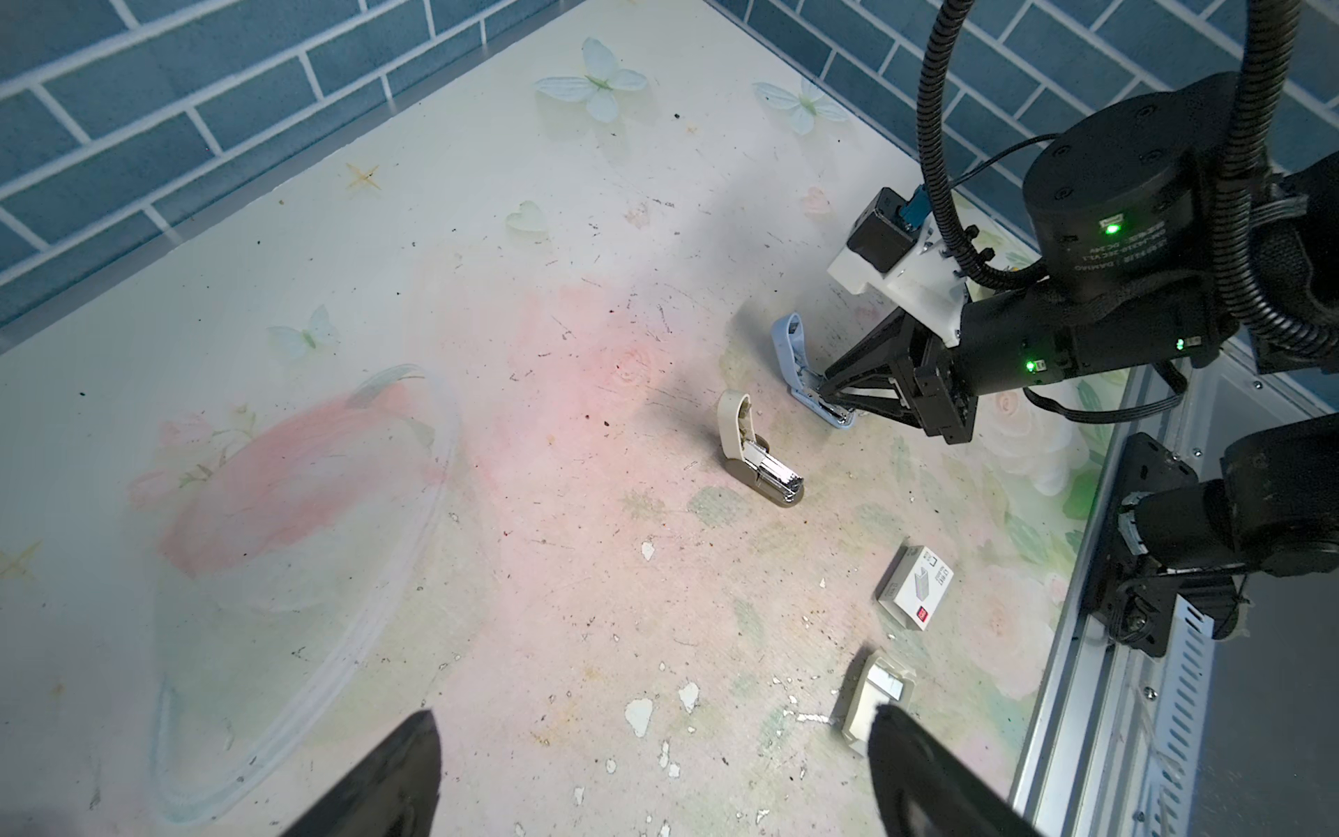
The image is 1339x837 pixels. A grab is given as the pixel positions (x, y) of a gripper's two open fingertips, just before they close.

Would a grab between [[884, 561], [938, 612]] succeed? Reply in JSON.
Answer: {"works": true}

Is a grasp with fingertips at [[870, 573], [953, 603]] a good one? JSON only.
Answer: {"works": true}

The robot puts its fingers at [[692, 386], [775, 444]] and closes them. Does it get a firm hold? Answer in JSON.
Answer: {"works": true}

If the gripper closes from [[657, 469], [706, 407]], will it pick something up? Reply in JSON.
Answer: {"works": false, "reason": "finger_hits_object"}

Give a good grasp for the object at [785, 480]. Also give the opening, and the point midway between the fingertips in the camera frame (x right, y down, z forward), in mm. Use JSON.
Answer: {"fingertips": [[718, 472], [761, 402]], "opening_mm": 67, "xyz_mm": [67, -13, 354]}

